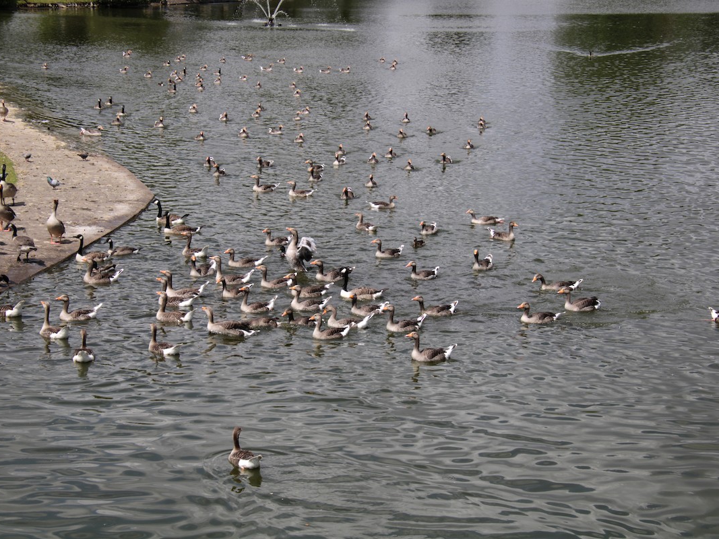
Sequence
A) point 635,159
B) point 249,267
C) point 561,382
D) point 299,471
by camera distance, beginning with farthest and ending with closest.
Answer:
point 635,159 → point 249,267 → point 561,382 → point 299,471

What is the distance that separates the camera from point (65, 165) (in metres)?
47.5

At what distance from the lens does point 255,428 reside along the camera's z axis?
858 inches

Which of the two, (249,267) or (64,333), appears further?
(249,267)

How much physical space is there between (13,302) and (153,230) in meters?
9.87

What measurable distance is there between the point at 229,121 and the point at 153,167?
13.4 metres

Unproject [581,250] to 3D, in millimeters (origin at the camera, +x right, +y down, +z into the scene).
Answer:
(9441, -787, 36062)

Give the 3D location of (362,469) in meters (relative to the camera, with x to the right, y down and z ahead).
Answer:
(0.08, 4.69, 19.92)

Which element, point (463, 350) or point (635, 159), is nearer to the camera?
point (463, 350)

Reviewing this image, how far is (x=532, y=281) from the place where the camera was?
3299 centimetres

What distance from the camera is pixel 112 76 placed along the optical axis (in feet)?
255

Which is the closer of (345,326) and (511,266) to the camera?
(345,326)

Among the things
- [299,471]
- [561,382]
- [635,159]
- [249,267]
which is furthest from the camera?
[635,159]

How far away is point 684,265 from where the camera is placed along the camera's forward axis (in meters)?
34.3

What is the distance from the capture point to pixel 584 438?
847 inches

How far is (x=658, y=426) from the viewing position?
22229 mm

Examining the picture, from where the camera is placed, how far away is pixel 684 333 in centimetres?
2812

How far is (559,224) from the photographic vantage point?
3972 centimetres

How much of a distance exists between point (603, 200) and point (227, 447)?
28468 mm

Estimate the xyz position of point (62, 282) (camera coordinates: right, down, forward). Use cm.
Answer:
(-1131, 50, 3245)

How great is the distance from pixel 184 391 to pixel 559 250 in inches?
743

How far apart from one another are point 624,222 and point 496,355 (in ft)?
53.7

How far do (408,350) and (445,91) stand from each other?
49175mm
